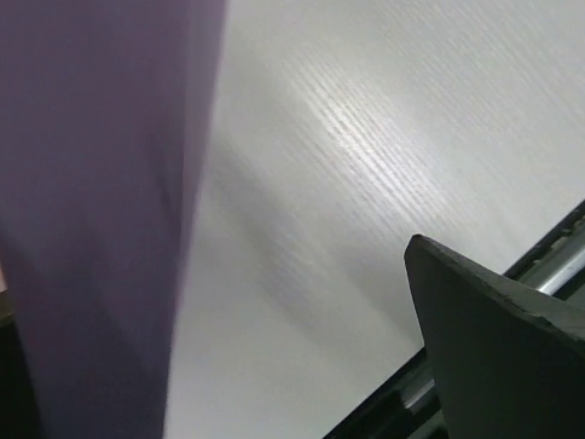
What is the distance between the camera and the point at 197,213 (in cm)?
28.2

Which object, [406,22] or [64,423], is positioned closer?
[64,423]

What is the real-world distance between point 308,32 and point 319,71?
2.4 centimetres

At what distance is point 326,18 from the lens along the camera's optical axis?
269 millimetres

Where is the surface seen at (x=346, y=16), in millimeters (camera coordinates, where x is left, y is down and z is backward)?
(-31, -118, -270)

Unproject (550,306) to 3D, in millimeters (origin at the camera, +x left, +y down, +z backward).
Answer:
(-49, 16, -91)

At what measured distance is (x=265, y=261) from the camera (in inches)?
11.45

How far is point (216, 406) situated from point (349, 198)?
0.513ft

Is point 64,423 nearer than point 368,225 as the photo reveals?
Yes

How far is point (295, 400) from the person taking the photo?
12.17 inches

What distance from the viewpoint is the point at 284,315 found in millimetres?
298

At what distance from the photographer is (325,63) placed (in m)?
0.273

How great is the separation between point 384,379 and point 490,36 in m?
0.223

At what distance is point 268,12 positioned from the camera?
0.265 metres

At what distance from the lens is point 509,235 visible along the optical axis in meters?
0.304

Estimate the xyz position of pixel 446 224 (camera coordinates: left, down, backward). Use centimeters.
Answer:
(-9.6, 0.3, -29.8)

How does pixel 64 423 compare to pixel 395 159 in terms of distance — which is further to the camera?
pixel 395 159

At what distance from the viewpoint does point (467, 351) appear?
10.8 cm

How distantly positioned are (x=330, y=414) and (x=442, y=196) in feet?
0.516

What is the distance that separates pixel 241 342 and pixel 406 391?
11.2 cm

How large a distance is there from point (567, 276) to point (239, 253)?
0.688 feet
